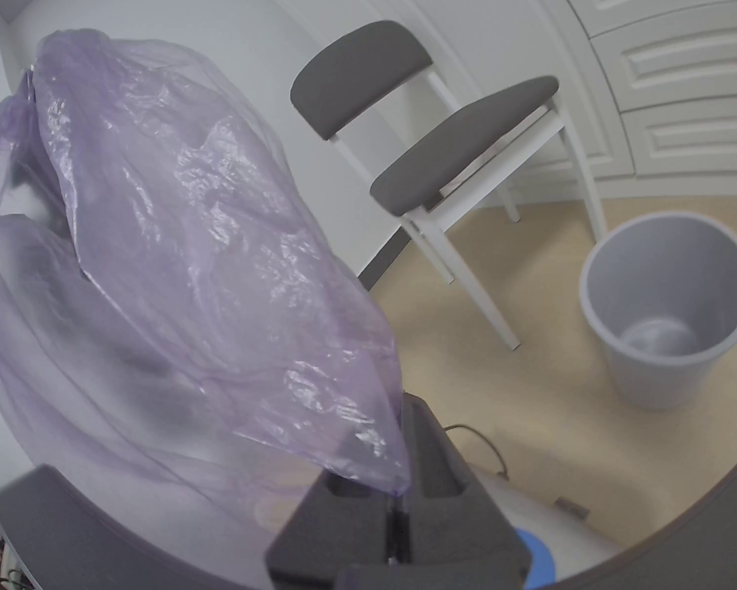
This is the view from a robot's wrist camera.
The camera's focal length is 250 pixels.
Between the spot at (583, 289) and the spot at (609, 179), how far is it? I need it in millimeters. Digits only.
543
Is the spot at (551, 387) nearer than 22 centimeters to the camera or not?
nope
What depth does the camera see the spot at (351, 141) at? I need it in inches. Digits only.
41.0
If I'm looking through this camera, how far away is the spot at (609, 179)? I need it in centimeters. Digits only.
47.7
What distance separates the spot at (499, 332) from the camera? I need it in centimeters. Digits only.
50.7
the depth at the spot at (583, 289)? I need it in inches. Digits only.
10.2
